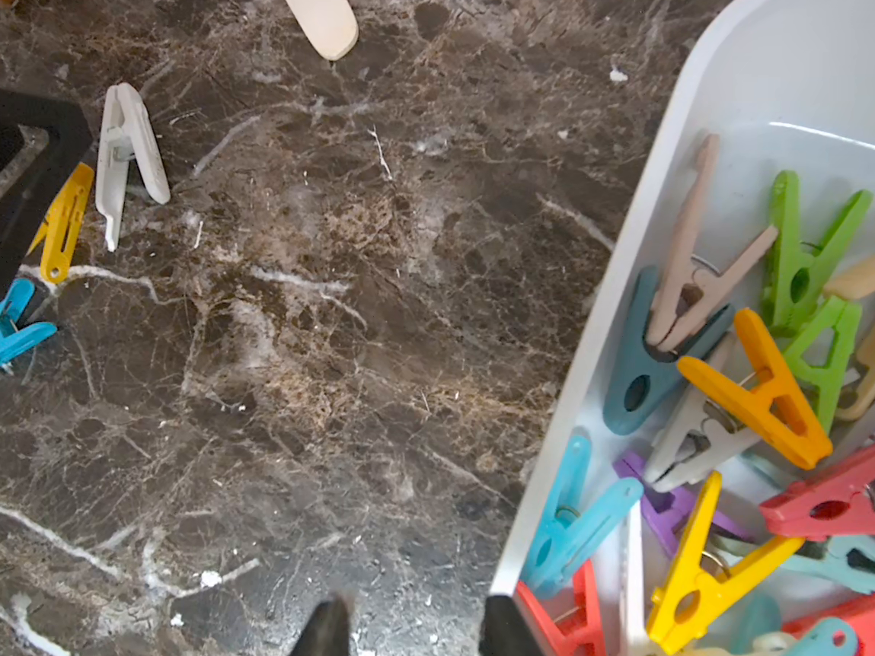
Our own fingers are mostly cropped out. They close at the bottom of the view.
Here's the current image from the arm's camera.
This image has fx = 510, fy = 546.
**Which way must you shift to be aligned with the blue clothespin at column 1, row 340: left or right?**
Left, no doubt.

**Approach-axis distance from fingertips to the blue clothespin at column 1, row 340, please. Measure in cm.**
Around 15.5 cm to go.

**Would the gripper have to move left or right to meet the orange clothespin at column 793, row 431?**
Looks like right.

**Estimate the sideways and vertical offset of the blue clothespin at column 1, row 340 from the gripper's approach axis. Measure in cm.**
It's 19.9 cm to the left and 2.4 cm down.

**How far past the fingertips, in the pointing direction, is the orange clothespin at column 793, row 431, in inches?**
2.9 in or so.

